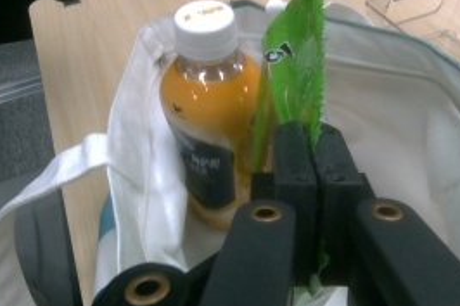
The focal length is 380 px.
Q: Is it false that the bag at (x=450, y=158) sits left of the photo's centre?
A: yes
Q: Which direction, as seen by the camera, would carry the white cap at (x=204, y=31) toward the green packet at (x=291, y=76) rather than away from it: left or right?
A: right
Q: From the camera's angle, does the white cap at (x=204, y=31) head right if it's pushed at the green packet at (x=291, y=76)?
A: yes
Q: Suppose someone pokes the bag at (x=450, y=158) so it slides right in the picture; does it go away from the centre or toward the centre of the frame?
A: away from the centre
